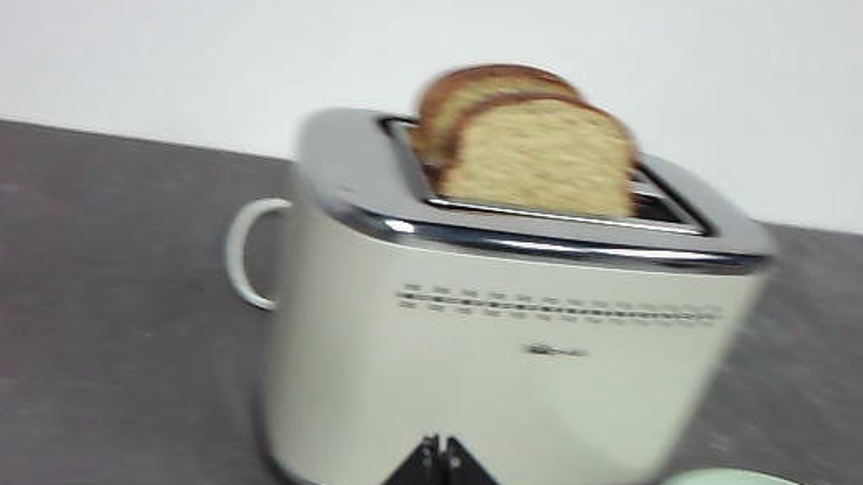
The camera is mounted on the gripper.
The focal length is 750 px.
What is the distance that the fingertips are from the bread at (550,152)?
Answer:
The fingertips are 0.263 m from the bread at (550,152).
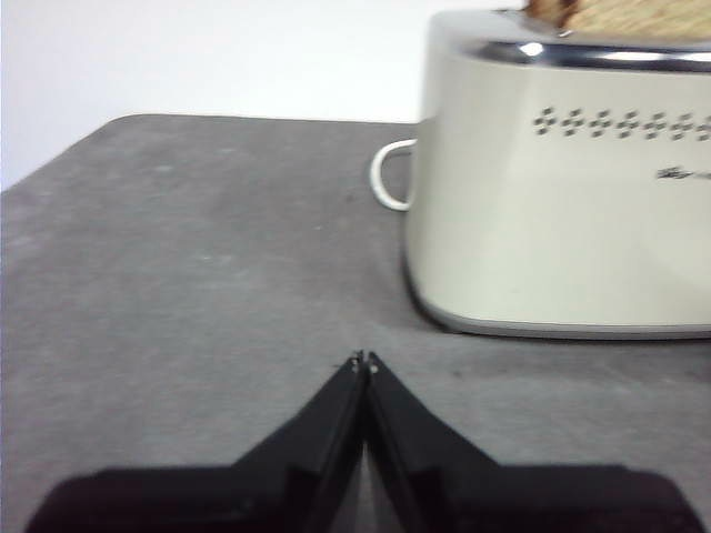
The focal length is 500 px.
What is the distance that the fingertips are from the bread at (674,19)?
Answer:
The fingertips are 0.261 m from the bread at (674,19).
